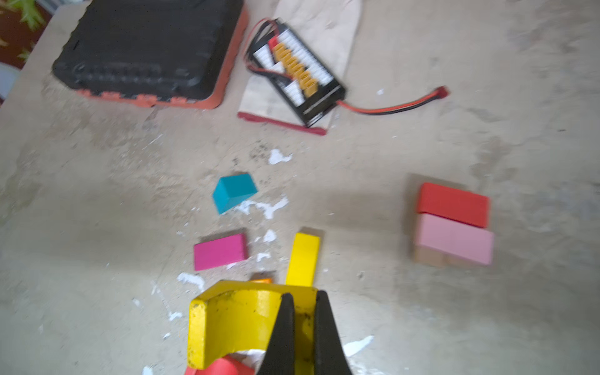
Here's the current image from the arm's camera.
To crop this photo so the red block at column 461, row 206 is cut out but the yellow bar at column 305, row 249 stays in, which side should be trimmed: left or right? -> right
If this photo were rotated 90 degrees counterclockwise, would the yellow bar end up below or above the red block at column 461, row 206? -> below
